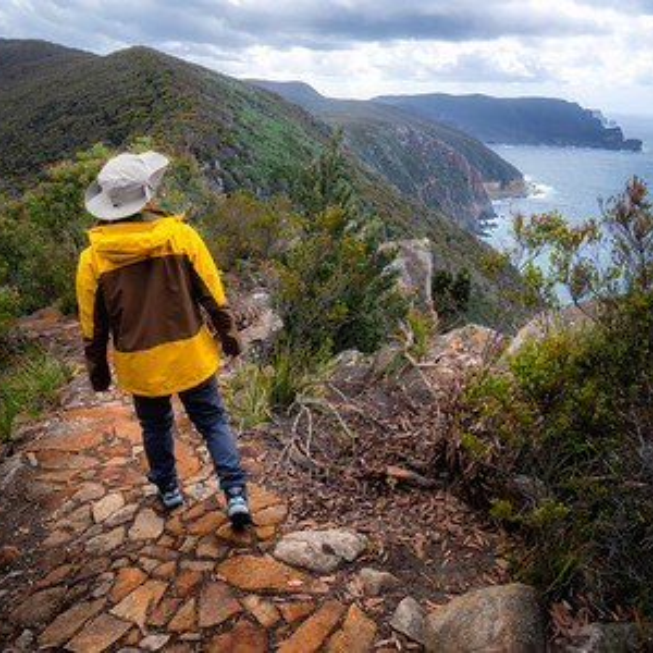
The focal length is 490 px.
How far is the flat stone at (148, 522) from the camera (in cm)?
273.4
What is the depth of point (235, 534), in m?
2.625
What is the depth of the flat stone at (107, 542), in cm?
260.2
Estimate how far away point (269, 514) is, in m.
2.803
